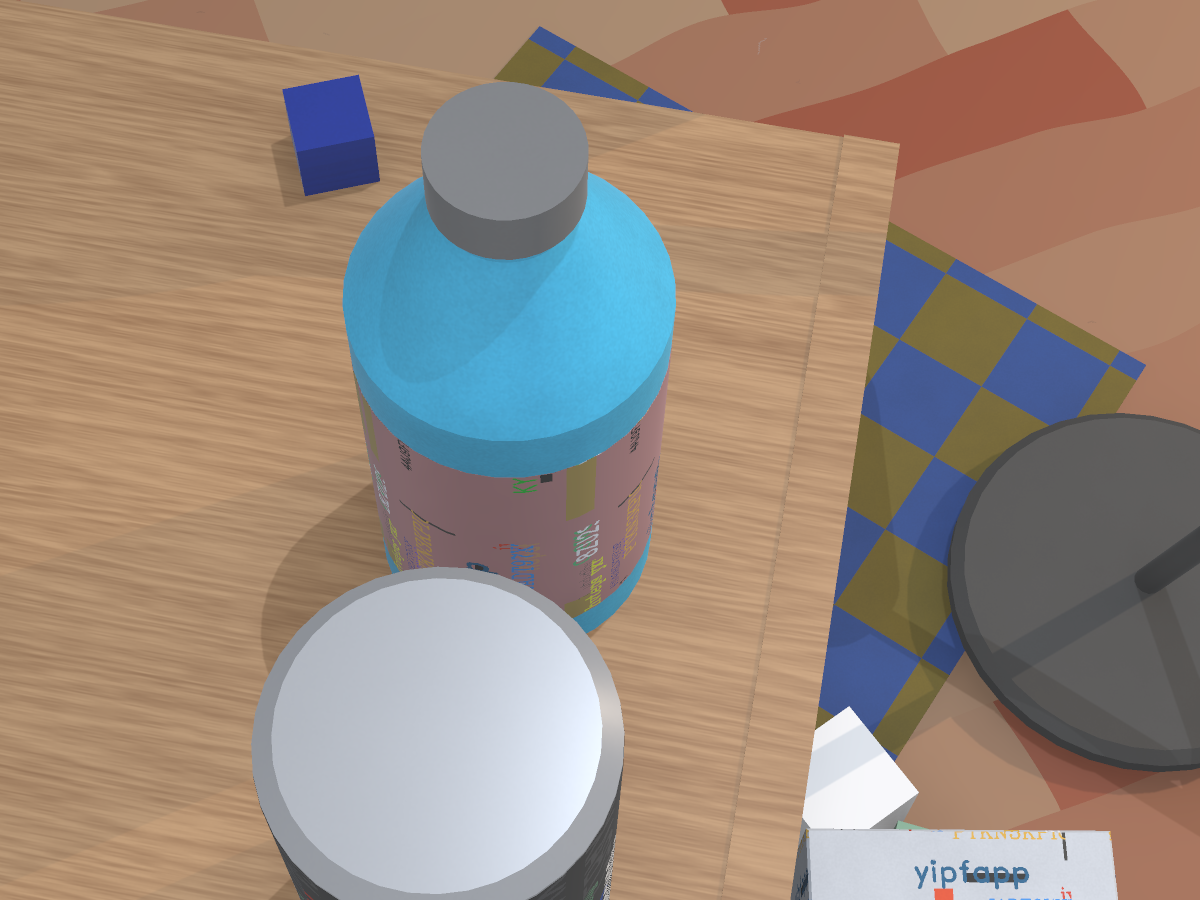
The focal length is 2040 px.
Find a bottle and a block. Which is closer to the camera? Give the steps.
Bottle: pixel (513, 356), depth ~ 38.4 cm
Block: pixel (332, 135), depth ~ 53.6 cm
Depths: 38.4 < 53.6
Answer: bottle
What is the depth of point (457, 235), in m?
0.367
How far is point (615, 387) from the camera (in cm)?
39.6
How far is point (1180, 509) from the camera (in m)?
0.868
